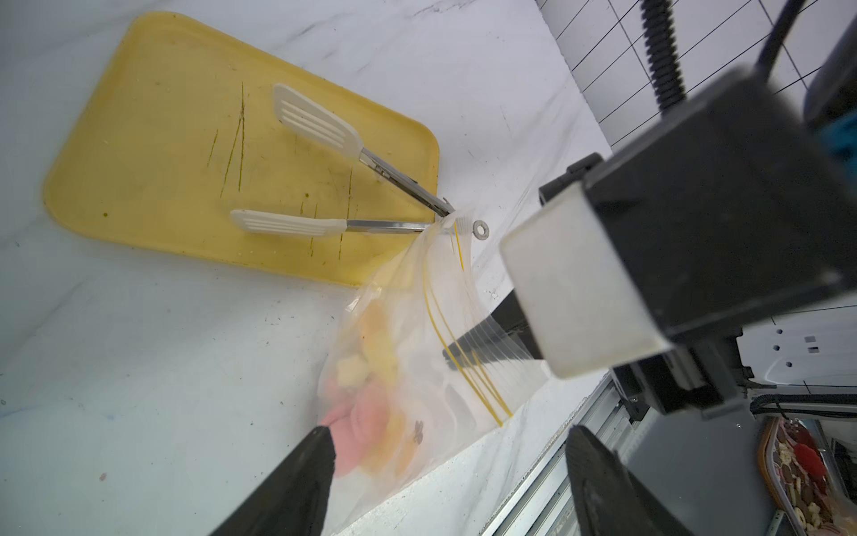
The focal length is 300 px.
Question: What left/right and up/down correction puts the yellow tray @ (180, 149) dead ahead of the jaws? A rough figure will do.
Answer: left: 23 cm, up: 6 cm

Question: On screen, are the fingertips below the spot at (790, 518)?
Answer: no

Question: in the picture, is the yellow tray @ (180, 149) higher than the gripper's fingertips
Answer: yes

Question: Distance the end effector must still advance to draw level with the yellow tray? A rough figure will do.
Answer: ~22 cm

